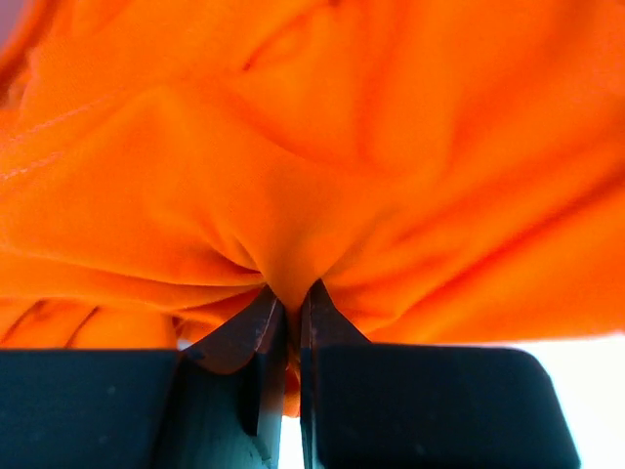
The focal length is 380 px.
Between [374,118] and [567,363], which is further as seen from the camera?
[567,363]

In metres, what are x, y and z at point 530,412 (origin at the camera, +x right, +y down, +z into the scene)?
(0.018, 0.014, 0.031)

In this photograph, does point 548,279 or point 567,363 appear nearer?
point 548,279

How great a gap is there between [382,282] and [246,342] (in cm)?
7.9

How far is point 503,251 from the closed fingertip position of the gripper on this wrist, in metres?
0.08

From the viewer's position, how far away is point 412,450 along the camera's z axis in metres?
0.03

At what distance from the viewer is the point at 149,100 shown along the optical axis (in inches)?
5.48

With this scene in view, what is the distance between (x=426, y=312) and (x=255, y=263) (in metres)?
0.07

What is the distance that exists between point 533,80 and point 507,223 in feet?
0.18

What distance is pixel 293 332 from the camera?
0.432ft

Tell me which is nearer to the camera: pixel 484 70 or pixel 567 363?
pixel 484 70

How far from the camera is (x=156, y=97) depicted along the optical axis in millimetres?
139

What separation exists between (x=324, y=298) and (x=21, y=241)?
119 mm

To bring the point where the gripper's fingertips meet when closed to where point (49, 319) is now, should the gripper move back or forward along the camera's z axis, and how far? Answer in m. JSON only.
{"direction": "forward", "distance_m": 0.020}

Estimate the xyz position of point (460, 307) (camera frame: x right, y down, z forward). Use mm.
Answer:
(61, 27, 152)

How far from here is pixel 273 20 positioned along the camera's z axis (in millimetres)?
138

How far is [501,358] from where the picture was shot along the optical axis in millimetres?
34

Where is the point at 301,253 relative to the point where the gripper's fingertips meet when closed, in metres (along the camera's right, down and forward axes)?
(0.003, -0.012, -0.010)

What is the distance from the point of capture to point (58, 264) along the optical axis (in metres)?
0.15

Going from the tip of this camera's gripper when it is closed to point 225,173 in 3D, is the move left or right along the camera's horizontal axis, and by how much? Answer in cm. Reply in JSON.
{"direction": "left", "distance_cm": 2.4}

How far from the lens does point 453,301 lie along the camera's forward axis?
0.15 meters

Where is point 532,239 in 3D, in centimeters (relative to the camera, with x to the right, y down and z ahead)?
(8.8, 0.0, 14.9)

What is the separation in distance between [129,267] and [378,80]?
118 mm

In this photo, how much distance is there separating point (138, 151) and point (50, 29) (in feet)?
0.19

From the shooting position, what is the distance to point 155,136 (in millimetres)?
143
